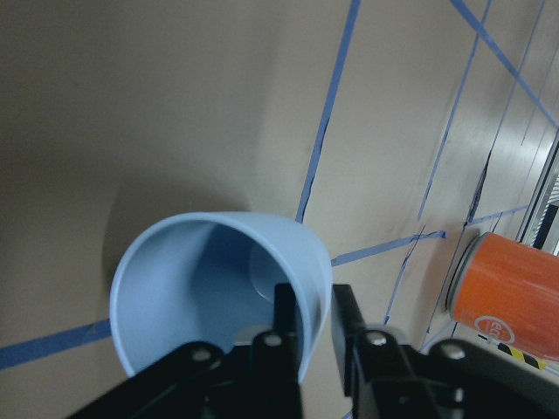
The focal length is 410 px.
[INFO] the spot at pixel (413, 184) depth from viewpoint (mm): 429
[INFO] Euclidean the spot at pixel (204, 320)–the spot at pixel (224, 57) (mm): 126
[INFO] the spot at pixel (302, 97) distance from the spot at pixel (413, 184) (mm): 227
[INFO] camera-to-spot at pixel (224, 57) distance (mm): 189
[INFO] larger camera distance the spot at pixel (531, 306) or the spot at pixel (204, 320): spot at pixel (531, 306)
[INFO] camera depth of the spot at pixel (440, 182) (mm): 494
